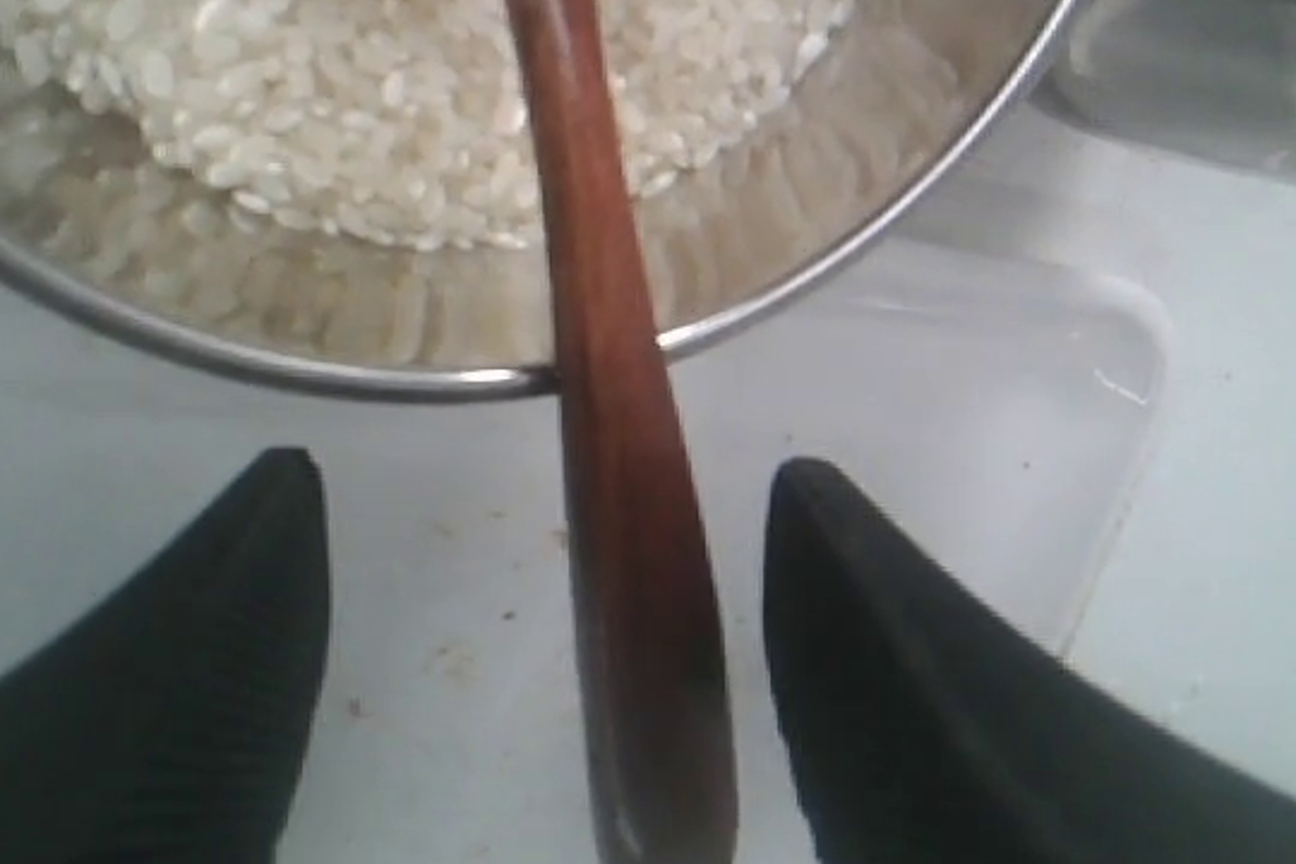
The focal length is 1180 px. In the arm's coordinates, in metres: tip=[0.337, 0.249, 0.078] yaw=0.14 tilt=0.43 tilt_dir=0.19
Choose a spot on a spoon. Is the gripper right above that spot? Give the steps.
Spoon: at (591, 354)
Spot straight below the gripper: (549, 587)
Gap right in the picture: about 0.000 m
Gap up in the picture: about 0.028 m
Picture right, in the arm's axes = (cos(yaw), sin(yaw)) = (cos(0.14), sin(0.14)) = (0.990, 0.140)
Picture up, in the arm's axes = (-sin(yaw), cos(yaw)) = (-0.140, 0.990)
Move = gap right * picture right + gap up * picture up = 0.000 * (0.990, 0.140) + 0.028 * (-0.140, 0.990) = (-0.004, 0.028) m
New position = tip + move = (0.337, 0.249) + (-0.004, 0.028) = (0.333, 0.277) m
Distance to move = sqrt((-0.004)^2 + 0.028^2) = 0.028 m
Lined up (within 0.02 m)? 0.028 >= 0.02, so no
